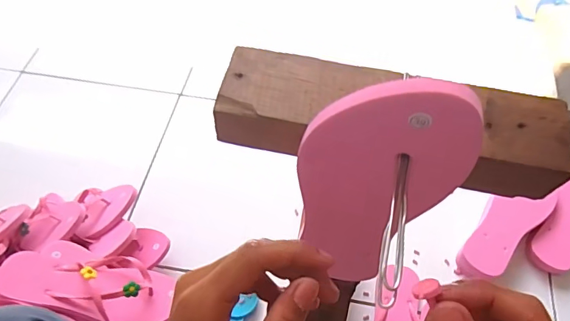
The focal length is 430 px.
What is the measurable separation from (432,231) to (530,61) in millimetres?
557

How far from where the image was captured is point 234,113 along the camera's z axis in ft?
0.876

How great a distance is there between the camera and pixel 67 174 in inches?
48.18

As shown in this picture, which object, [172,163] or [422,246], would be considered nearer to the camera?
[422,246]

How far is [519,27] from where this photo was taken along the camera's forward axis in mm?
1099

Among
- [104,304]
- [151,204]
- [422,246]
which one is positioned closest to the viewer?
[104,304]

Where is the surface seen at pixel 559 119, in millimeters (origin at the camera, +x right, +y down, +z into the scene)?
(166, -25, 259)

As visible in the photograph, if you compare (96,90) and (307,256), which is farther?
(96,90)

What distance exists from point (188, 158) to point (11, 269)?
416 millimetres

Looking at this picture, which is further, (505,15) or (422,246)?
(505,15)

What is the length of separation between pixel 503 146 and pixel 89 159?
1.239 metres

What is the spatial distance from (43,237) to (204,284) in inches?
23.59

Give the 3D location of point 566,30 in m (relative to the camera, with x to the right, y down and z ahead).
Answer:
(0.670, -0.310, 1.013)

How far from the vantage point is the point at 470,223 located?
2.592 feet

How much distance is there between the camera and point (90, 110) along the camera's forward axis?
1.242 metres

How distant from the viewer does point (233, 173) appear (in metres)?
1.005

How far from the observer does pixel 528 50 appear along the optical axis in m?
1.060

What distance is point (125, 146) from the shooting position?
4.475 feet

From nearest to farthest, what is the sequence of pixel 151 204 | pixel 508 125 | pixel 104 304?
pixel 508 125, pixel 104 304, pixel 151 204

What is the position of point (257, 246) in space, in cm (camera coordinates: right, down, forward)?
(-1.5, 4.6, 23.1)

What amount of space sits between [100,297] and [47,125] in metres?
0.705

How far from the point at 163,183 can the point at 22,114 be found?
0.427 m

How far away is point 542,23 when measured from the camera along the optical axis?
1056 mm
